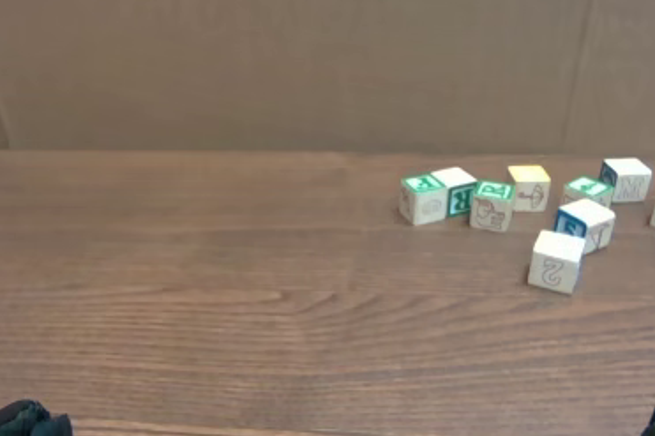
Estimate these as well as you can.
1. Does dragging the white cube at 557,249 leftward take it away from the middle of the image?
No
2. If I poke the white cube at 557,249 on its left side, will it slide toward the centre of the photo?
No
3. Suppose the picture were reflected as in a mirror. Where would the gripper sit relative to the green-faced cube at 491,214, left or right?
Right
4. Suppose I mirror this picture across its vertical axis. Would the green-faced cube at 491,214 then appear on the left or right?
Left
